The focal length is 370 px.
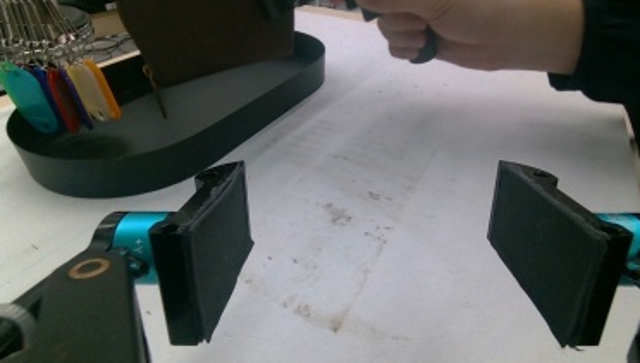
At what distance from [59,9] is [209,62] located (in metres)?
0.099

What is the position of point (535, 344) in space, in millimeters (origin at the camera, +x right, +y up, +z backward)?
(100, -75, -166)

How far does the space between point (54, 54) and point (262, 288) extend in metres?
0.216

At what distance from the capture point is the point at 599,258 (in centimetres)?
6.7

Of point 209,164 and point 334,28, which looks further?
point 334,28

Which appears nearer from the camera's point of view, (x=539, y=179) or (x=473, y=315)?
(x=539, y=179)

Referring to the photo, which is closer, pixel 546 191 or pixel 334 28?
pixel 546 191

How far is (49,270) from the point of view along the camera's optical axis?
0.202 metres

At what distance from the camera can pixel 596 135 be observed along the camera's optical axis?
31.6cm

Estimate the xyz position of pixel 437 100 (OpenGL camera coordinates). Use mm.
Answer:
(117, 80, -364)

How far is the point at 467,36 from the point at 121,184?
265mm

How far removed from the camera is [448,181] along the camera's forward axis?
0.262 m

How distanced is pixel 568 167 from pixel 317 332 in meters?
0.233

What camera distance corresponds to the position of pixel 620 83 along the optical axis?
0.275 meters

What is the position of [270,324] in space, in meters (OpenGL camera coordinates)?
(-0.023, -0.067, -0.177)

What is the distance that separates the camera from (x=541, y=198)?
84mm

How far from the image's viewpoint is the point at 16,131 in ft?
0.871

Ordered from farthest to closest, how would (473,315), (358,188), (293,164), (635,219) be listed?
(293,164)
(358,188)
(473,315)
(635,219)

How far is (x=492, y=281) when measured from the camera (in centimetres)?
19.5

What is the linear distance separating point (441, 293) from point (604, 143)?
0.761ft

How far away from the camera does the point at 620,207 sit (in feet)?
0.791

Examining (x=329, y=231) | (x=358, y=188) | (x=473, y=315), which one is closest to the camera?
(x=473, y=315)

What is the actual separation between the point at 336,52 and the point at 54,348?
46.1 cm
